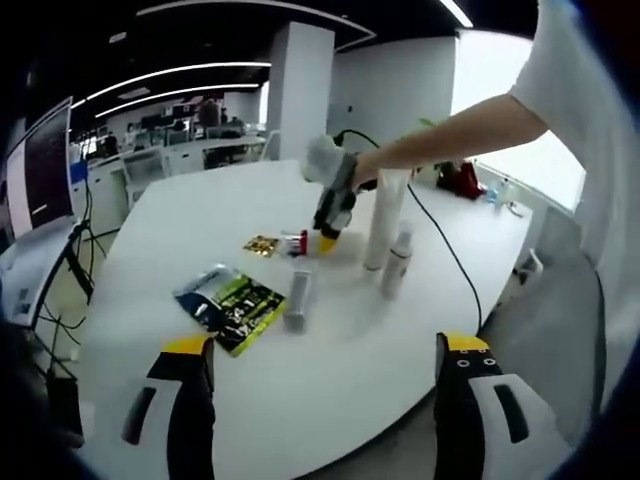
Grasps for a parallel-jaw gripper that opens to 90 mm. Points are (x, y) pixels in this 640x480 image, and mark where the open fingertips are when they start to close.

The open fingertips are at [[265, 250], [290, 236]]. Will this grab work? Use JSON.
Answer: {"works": false, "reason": "slips"}

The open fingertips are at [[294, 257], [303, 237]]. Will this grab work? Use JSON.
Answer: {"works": true}

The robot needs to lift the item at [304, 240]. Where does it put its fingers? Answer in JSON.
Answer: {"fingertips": [[277, 239], [315, 251]]}

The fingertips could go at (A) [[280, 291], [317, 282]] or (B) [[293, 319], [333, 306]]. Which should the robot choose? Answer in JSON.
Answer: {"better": "A", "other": "finger_hits_object"}

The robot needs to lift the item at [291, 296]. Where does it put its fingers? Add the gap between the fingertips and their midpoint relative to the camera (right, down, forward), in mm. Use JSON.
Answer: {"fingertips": [[283, 299], [314, 303]], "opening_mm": 46, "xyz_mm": [-37, 89, 293]}

